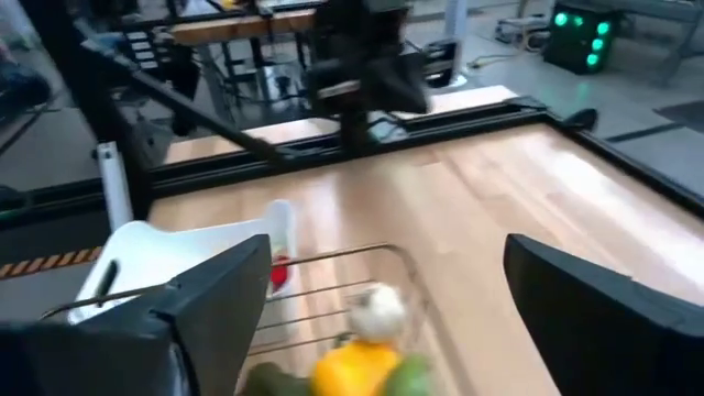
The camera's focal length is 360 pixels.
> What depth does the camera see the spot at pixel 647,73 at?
345.4 centimeters
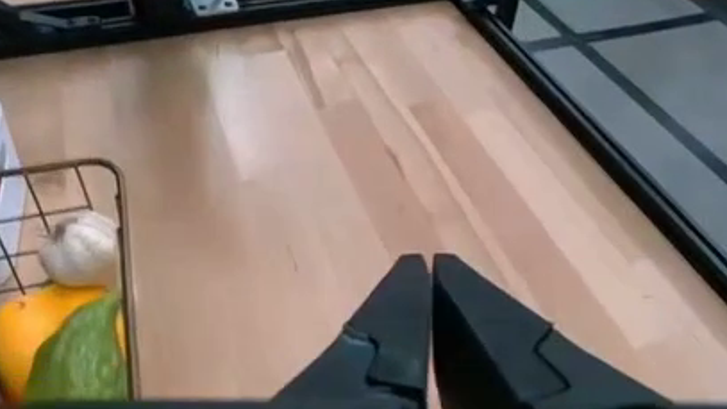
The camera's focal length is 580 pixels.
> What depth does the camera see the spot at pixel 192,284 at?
44.8 centimeters
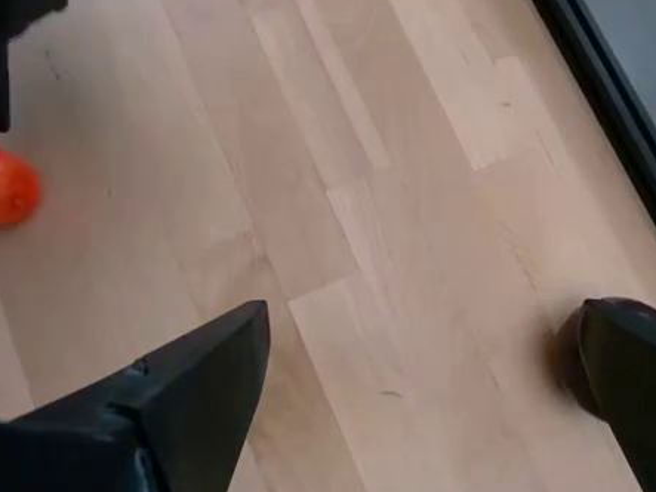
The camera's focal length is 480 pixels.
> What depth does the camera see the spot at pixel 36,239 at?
28.9 centimeters
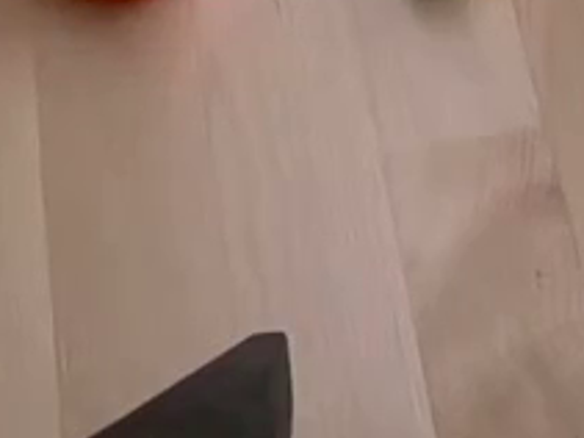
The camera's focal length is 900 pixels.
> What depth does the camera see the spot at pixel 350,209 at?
25.0 centimeters
